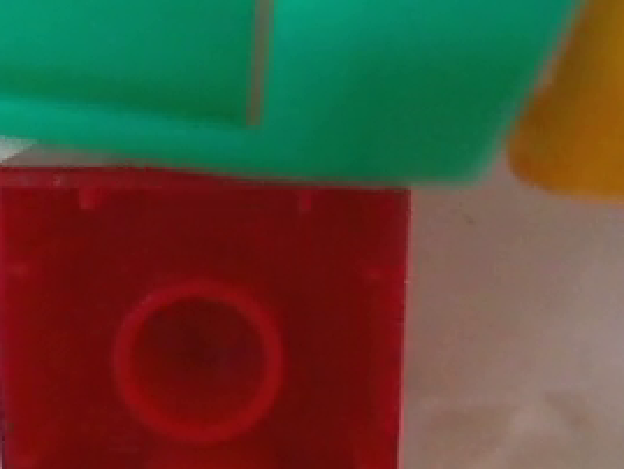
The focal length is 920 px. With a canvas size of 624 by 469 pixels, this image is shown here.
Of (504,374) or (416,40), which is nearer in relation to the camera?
(416,40)

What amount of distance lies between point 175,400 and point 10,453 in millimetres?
14

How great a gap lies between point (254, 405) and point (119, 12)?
0.03 metres

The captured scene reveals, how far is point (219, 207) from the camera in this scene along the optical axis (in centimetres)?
6.8

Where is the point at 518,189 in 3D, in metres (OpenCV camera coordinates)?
(0.020, -0.005, 0.095)

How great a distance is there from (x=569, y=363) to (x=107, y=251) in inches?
2.11

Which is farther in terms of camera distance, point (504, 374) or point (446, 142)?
point (504, 374)

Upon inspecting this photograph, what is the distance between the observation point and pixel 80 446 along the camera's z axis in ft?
0.23

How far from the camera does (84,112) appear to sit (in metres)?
0.06

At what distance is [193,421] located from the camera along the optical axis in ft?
0.22

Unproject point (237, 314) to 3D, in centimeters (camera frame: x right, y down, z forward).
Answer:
(-0.6, 0.6, 6.8)

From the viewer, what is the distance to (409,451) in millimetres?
101

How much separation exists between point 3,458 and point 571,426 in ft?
0.20

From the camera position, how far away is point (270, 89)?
57 mm

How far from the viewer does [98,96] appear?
0.06m

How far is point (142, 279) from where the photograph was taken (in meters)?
0.07

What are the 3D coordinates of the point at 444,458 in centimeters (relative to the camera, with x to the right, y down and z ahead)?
(1.4, 2.4, 10.1)

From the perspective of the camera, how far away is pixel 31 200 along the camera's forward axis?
67mm
